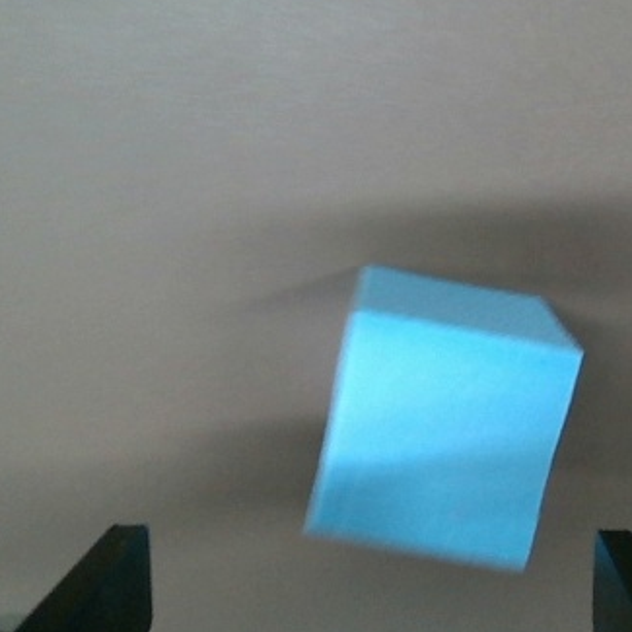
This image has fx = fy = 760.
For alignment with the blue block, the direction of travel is right.
